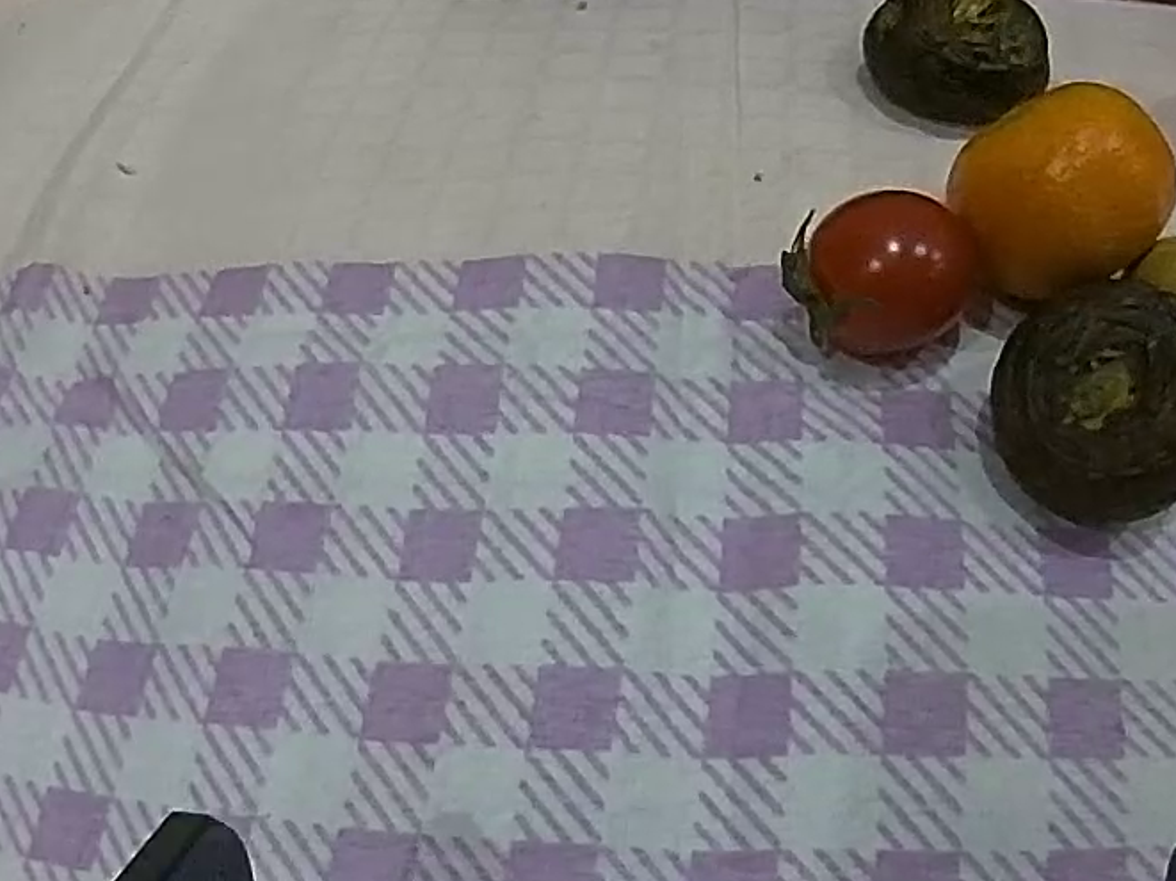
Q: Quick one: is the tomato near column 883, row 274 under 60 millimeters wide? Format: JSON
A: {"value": true}
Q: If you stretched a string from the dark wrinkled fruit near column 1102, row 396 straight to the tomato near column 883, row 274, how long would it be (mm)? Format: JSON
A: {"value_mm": 40}
